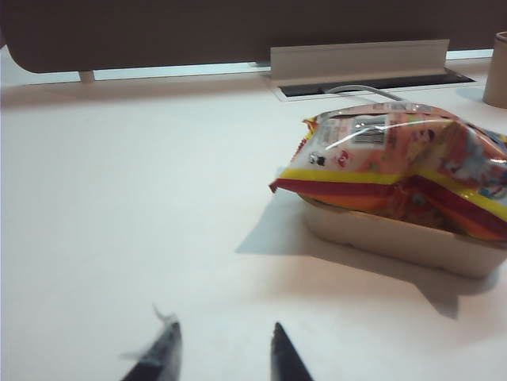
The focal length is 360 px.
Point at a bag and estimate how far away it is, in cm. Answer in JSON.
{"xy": [396, 159], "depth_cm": 24.4}
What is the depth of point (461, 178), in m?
0.241
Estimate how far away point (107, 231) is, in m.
0.316
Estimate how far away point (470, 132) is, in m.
0.232
